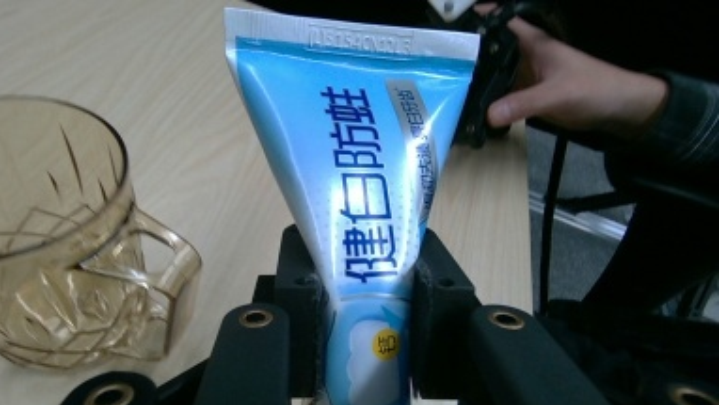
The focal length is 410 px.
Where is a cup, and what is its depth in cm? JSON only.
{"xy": [36, 226], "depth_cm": 19.9}
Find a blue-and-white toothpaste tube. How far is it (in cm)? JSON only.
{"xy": [351, 87], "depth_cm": 9.4}
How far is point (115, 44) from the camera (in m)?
0.37
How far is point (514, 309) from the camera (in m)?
0.07
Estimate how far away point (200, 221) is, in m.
0.26
